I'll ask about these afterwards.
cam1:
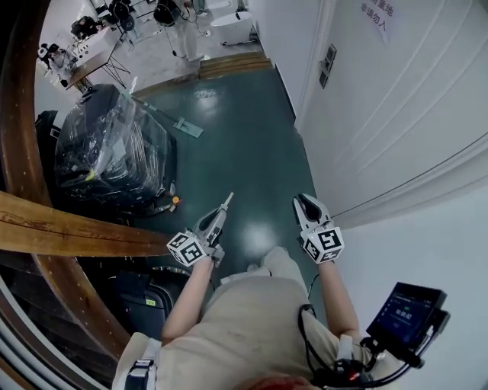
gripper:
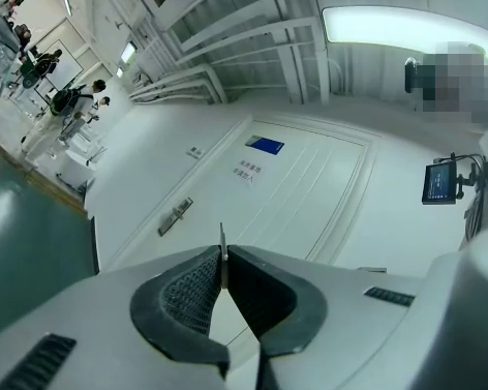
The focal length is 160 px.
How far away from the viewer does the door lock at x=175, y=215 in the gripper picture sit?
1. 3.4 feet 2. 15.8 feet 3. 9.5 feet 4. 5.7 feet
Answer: 1. 3.4 feet
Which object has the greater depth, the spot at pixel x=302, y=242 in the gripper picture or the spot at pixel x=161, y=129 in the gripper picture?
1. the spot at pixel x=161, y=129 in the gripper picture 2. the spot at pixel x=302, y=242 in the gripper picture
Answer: 1. the spot at pixel x=161, y=129 in the gripper picture
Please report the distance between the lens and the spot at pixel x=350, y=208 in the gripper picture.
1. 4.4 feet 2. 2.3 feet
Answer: 2. 2.3 feet
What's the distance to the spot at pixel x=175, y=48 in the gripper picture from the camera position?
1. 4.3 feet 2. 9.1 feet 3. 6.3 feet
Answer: 1. 4.3 feet
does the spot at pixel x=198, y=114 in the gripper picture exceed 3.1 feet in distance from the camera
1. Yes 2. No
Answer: 1. Yes
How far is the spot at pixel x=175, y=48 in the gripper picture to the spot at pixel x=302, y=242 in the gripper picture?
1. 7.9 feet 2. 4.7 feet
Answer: 1. 7.9 feet
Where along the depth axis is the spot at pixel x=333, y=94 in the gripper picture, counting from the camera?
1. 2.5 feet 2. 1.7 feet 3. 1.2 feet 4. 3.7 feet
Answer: 4. 3.7 feet
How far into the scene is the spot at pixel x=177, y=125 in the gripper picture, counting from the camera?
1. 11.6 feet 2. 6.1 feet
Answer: 2. 6.1 feet
